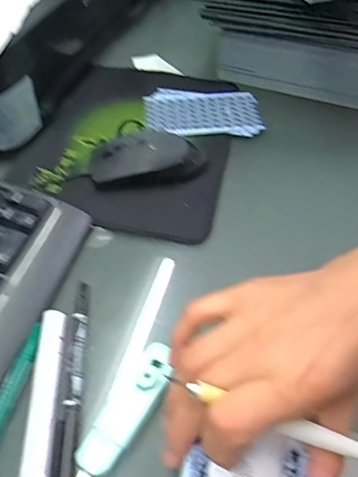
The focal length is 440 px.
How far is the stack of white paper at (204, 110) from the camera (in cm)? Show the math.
Opposite edges: (144, 112), (262, 116)
Real size across the view ~ 13.2 cm
Apparent size = sqrt((262 - 144)**2 + (116 - 112)**2) = 118 px
Distance from the camera = focal length * real size / apparent size = 440 * 13.2 / 118 = 49.2 cm
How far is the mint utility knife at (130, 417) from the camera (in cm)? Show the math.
Opposite edges: (170, 349), (84, 471)
Real size across the view ~ 9.4 cm
Apparent size = sqrt((170 - 84)**2 + (471 - 349)**2) = 149 px
Distance from the camera = focal length * real size / apparent size = 440 * 9.4 / 149 = 27.8 cm
